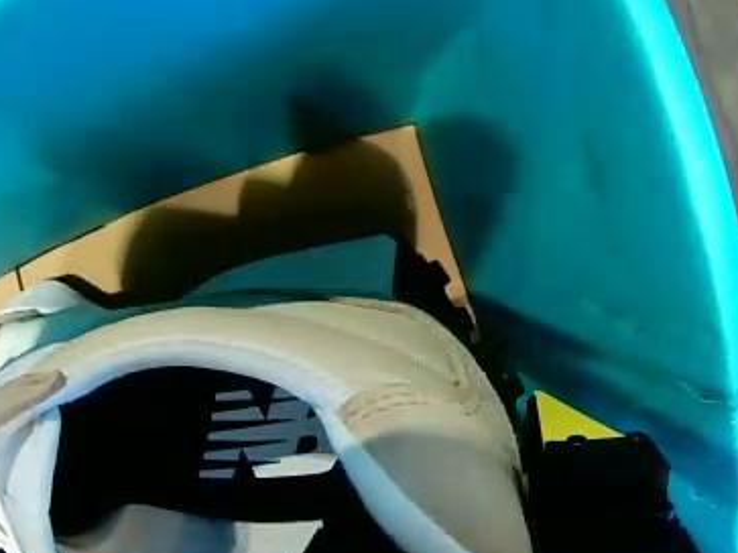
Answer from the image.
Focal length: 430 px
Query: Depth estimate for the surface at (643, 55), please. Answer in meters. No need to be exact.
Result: About 0.05 m
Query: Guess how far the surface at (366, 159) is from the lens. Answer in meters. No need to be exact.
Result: About 0.17 m
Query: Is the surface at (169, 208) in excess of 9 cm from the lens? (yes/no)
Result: Yes
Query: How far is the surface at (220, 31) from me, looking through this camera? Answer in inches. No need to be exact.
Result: About 3 in
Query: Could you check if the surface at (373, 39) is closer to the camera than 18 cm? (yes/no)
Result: Yes
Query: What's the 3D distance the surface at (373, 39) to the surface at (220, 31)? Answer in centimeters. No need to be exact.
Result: About 4 cm
